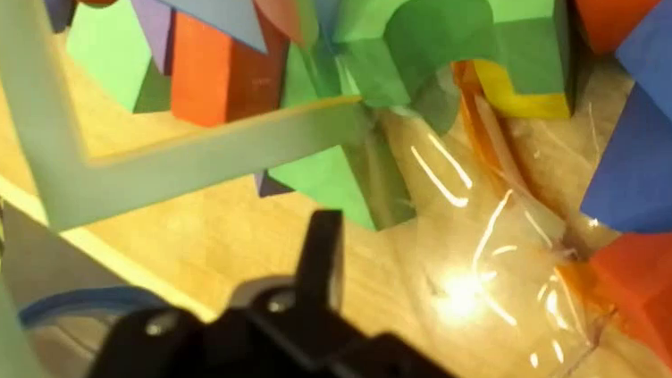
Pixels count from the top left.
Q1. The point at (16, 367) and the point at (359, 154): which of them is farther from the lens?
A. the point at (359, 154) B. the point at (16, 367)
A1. A

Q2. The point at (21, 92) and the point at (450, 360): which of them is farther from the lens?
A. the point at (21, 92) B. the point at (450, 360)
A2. B

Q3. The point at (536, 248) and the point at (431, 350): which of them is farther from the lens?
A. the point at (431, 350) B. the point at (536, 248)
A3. A

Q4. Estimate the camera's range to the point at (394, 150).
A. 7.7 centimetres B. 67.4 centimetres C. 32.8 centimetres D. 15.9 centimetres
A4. C

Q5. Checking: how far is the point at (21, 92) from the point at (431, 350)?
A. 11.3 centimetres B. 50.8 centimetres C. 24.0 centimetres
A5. C

